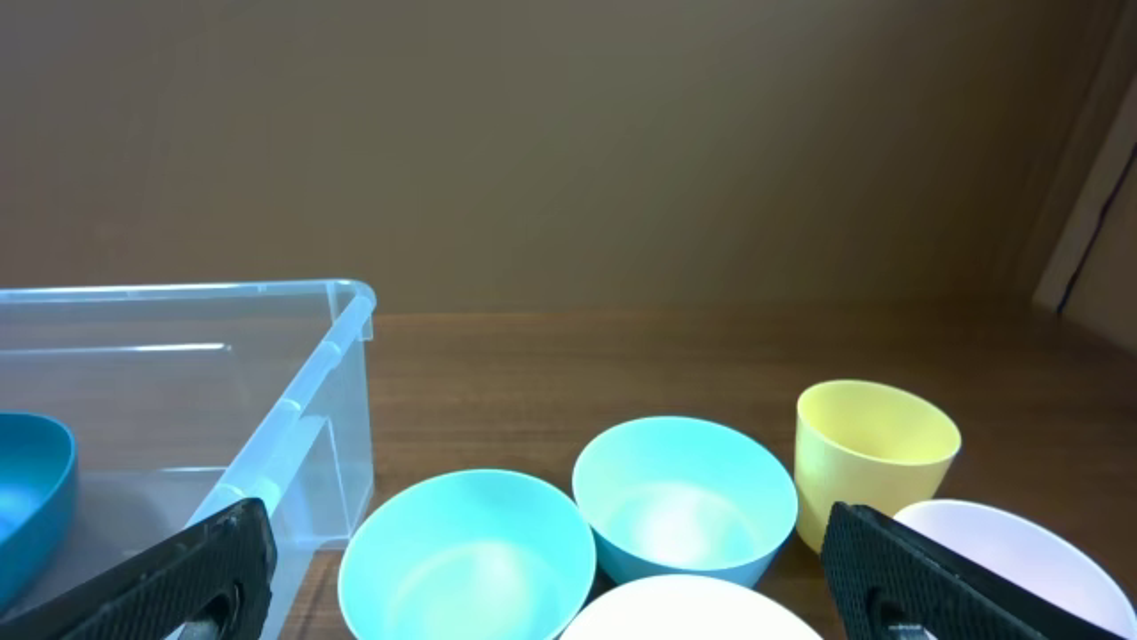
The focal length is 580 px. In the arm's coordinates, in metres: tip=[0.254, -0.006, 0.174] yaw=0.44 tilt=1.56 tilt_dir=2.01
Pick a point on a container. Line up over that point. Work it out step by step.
Container: pixel (199, 379)
Where the gripper would land: below the image
Gap right in the image ≈ -0.232 m
Gap up in the image ≈ 0.237 m
Image right, in the arm's axes = (cos(yaw), sin(yaw)) = (cos(0.44), sin(0.44)) = (0.905, 0.426)
Image up, in the arm's axes = (-sin(yaw), cos(yaw)) = (-0.426, 0.905)
Move = gap right × image right + gap up × image up = -0.232 × (0.905, 0.426) + 0.237 × (-0.426, 0.905) = (-0.311, 0.116) m
Goal = tip + move = (0.254, -0.006) + (-0.311, 0.116) = (-0.057, 0.110) m
Distance to move = √((-0.311)² + 0.116²) = 0.332 m
Lined up already (within 0.02 m)? 0.332 ≥ 0.02, so no
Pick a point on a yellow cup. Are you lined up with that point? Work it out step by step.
Yellow cup: pixel (878, 438)
Where the gripper would land: below the image
Gap right in the image ≈ 0.183 m
Gap up in the image ≈ 0.206 m
Image right, in the arm's axes = (cos(yaw), sin(yaw)) = (cos(0.44), sin(0.44)) = (0.905, 0.426)
Image up, in the arm's axes = (-sin(yaw), cos(yaw)) = (-0.426, 0.905)
Move = gap right × image right + gap up × image up = 0.183 × (0.905, 0.426) + 0.206 × (-0.426, 0.905) = (0.078, 0.264) m
Goal = tip + move = (0.254, -0.006) + (0.078, 0.264) = (0.332, 0.258) m
Distance to move = √(0.078² + 0.264²) = 0.275 m
Lined up (within 0.02 m)? 0.275 ≥ 0.02, so no
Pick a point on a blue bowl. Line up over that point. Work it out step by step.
Blue bowl: pixel (468, 566)
Where the gripper would land: below the image
Gap right in the image ≈ -0.055 m
Gap up in the image ≈ 0.158 m
Image right, in the arm's axes = (cos(yaw), sin(yaw)) = (cos(0.44), sin(0.44)) = (0.905, 0.426)
Image up, in the arm's axes = (-sin(yaw), cos(yaw)) = (-0.426, 0.905)
Move = gap right × image right + gap up × image up = -0.055 × (0.905, 0.426) + 0.158 × (-0.426, 0.905) = (-0.117, 0.120) m
Goal = tip + move = (0.254, -0.006) + (-0.117, 0.120) = (0.137, 0.114) m
Distance to move = √((-0.117)² + 0.120²) = 0.168 m
Lined up already (within 0.02 m)? 0.168 ≥ 0.02, so no
